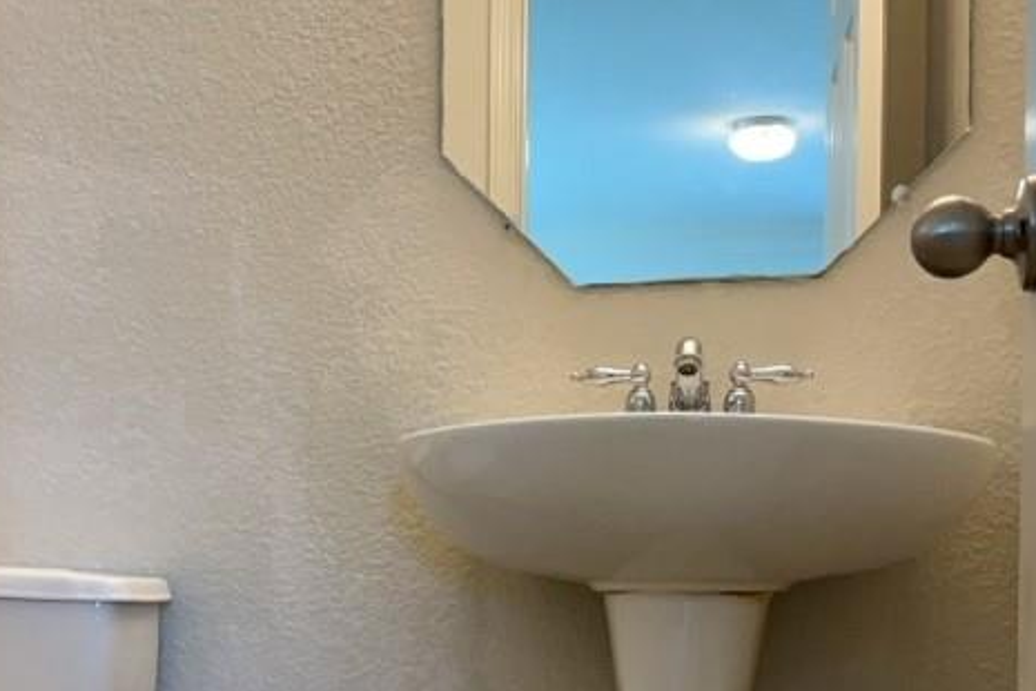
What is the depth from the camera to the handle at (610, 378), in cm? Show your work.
Edges: (576, 382), (652, 376)
Actual size across the view ~ 7.9 cm
Size in the image = sqrt((652 - 576)**2 + (382 - 376)**2) = 76 px
Focal length ~ 1780 px
Depth = focal length * actual size / size in the image = 1780 * 7.9 / 76 = 185.0 cm
